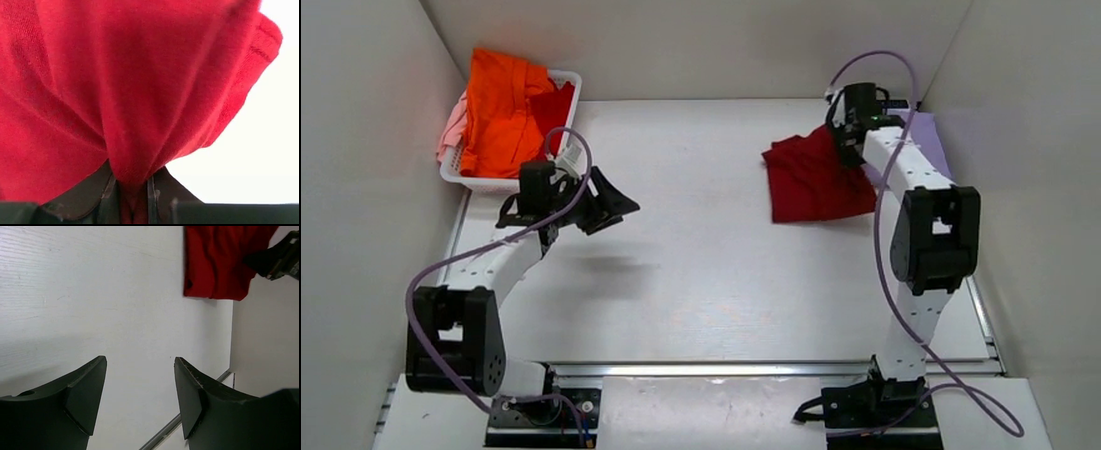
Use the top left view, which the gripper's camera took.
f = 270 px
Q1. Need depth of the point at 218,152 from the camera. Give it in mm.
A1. The distance from the camera to the point at 218,152 is 275 mm.

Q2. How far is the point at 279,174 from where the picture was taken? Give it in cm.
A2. Looking through the camera, the point at 279,174 is about 31.0 cm away.

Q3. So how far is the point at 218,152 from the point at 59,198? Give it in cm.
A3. distance from the point at 218,152 to the point at 59,198 is roughly 21.8 cm

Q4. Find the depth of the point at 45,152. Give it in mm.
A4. The point at 45,152 appears at a camera distance of 154 mm.

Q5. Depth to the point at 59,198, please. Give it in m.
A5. The range from the camera to the point at 59,198 is 0.081 m.

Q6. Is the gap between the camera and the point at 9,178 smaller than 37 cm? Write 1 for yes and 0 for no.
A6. 1

